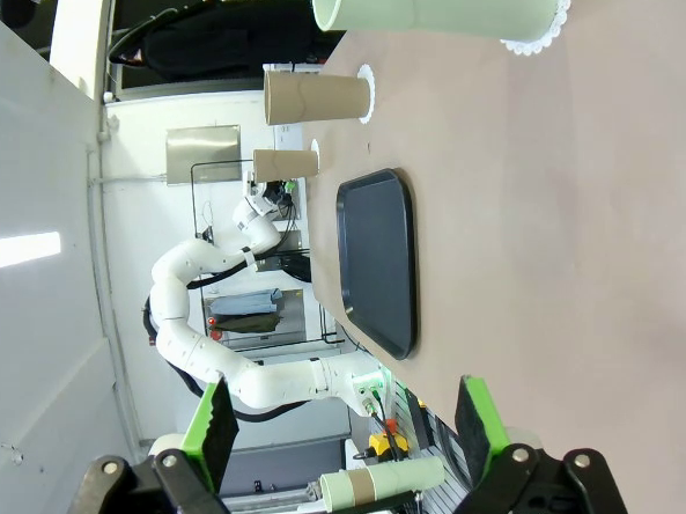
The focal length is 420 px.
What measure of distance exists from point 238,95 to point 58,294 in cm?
278.1

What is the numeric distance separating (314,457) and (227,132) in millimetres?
4003

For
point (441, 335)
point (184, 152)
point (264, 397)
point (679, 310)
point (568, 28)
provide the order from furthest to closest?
point (184, 152) > point (264, 397) > point (441, 335) > point (568, 28) > point (679, 310)

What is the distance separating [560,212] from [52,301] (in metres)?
3.43

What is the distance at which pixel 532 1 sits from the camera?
228mm

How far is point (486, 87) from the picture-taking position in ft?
1.12

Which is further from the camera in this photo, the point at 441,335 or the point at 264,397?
the point at 264,397

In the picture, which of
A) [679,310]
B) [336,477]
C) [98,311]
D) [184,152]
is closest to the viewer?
[679,310]

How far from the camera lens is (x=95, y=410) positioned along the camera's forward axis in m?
3.13

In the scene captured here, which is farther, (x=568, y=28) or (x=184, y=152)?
(x=184, y=152)

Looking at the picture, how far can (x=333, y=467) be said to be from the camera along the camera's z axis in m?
4.93

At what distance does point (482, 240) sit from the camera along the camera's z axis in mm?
377

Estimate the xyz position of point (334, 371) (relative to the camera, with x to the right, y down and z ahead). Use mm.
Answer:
(-21, 295, 1062)

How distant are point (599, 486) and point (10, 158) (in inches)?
126.42

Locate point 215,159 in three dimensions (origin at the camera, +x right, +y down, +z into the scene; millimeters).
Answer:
(-1343, -1046, 4245)

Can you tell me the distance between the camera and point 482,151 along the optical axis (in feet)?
1.19

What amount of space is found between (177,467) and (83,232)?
4197 mm

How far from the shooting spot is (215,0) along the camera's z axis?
6.593ft

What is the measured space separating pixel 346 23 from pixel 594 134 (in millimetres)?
172

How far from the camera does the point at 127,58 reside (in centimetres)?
215.1

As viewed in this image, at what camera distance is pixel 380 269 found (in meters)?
0.65

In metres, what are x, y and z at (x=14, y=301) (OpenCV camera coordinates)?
(-2.131, 0.261, 2.126)

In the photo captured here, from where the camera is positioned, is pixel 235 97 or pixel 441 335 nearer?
pixel 441 335
